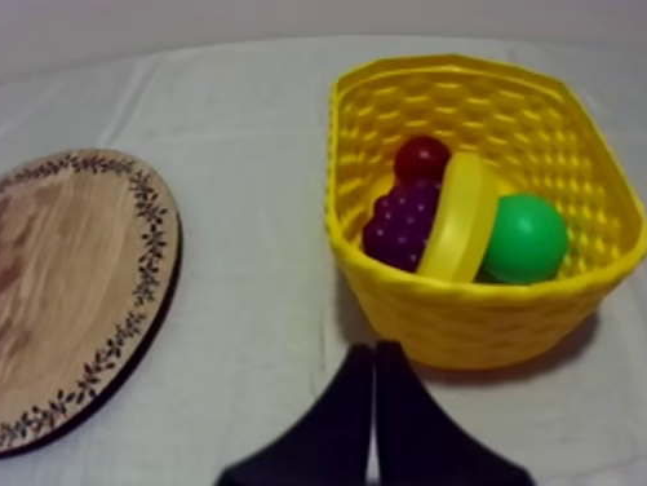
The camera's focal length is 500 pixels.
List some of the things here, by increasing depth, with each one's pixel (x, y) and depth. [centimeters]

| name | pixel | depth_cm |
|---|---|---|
| green ball | [528, 242] | 32.3 |
| purple toy grapes | [398, 232] | 32.3 |
| red ball | [421, 157] | 38.4 |

